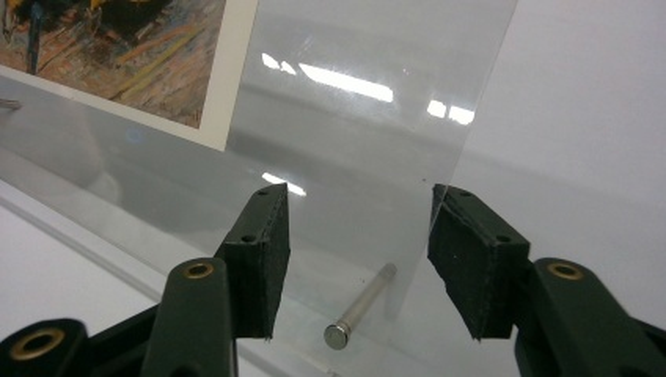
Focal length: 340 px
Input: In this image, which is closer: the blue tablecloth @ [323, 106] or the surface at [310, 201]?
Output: Not in the image
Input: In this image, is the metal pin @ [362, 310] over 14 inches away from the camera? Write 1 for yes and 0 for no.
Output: 0
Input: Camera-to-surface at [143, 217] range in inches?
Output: 7.5 inches
